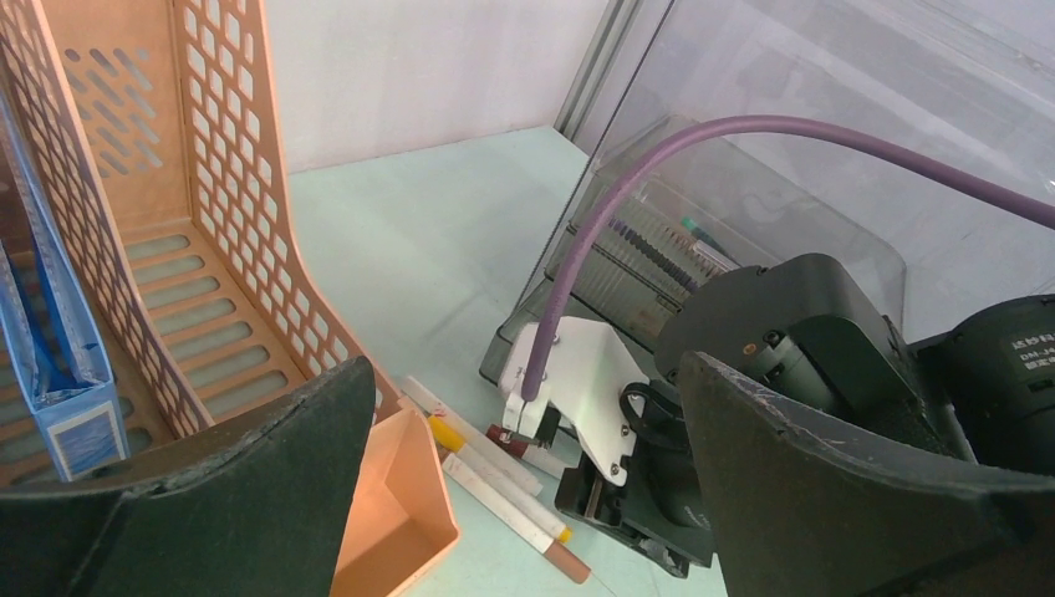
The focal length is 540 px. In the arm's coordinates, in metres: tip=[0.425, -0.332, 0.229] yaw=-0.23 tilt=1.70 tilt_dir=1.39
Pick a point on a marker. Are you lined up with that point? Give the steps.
Marker: at (548, 546)
Where the gripper would land if lowered vertically: below the image
Error right in the image ≈ 0.091 m
Error up in the image ≈ 0.044 m
Image right, in the arm's axes = (cos(yaw), sin(yaw)) = (cos(-0.23), sin(-0.23)) = (0.974, -0.228)
Image up, in the arm's axes = (-sin(yaw), cos(yaw)) = (0.228, 0.974)
Move = error right * image right + error up * image up = 0.091 * (0.974, -0.228) + 0.044 * (0.228, 0.974) = (0.099, 0.022) m
Goal = tip + move = (0.425, -0.332) + (0.099, 0.022) = (0.524, -0.310) m
Distance to move = sqrt(0.099^2 + 0.022^2) = 0.101 m
Lined up (within 0.02 m)? 0.101 >= 0.02, so no
